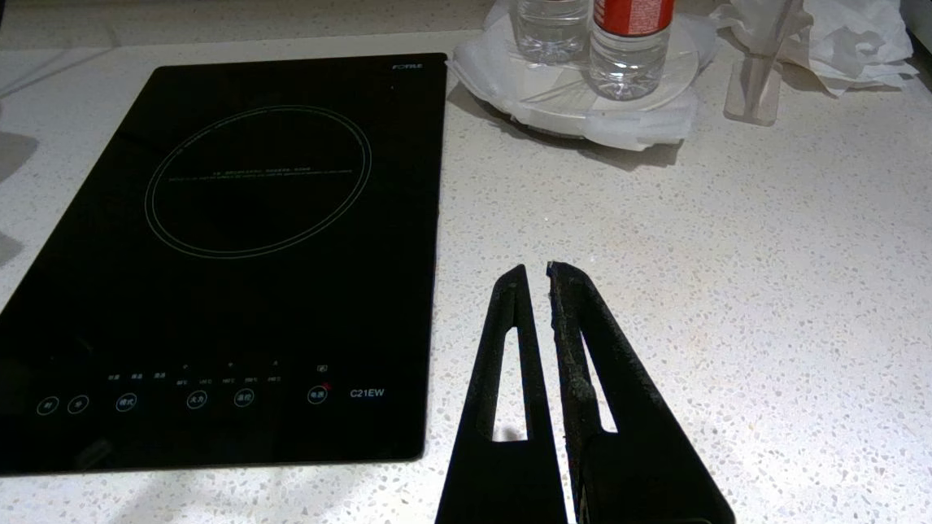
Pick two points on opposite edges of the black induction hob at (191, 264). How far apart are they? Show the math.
Physical size ≈ 31.2 cm
Edge pixels: (28, 271), (434, 255)
Apparent size = √((434 - 28)² + (271 - 255)²) = 406 px
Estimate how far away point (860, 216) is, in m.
0.413
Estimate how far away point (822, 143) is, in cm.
46.3
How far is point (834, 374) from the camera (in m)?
0.336
